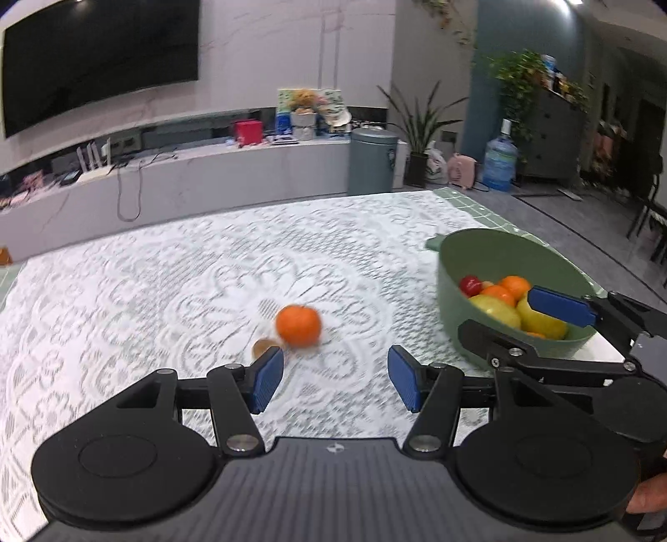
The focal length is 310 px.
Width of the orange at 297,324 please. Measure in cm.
Close to 4 cm.
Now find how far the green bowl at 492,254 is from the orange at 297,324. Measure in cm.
26 cm
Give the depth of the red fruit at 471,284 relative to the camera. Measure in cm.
The red fruit at 471,284 sits about 35 cm away.
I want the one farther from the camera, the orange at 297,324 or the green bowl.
The green bowl sits farther back.
